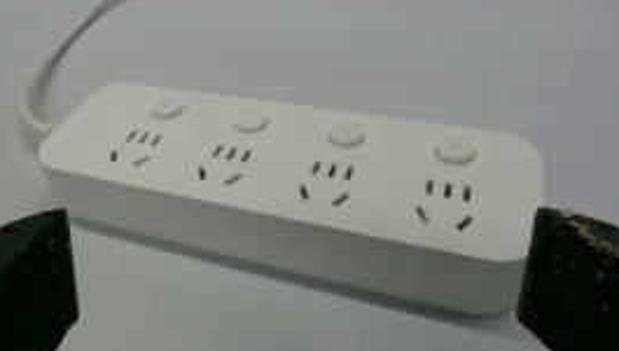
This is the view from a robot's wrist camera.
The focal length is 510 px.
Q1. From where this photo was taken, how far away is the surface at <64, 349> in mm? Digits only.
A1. 174

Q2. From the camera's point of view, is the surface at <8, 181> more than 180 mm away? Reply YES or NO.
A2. YES

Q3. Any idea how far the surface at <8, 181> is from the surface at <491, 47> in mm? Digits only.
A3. 284

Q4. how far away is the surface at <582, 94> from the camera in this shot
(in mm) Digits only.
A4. 283

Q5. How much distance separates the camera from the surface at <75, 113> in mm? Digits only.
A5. 231

